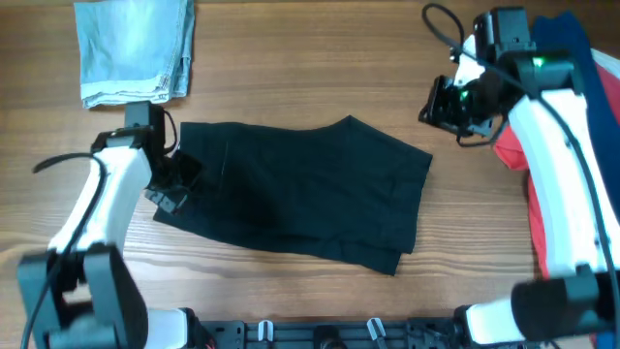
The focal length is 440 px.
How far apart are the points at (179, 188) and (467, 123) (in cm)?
47.0
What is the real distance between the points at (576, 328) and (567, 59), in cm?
27.9
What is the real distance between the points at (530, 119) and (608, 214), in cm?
11.7
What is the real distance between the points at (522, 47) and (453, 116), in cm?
13.5
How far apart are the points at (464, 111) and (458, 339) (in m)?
0.37
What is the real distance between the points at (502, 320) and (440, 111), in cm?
29.4
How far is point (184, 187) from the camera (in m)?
0.76
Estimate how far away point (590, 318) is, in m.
0.45
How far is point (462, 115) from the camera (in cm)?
61.9
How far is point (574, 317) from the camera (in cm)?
42.7
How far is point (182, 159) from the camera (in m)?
0.78
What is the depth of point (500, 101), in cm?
50.9
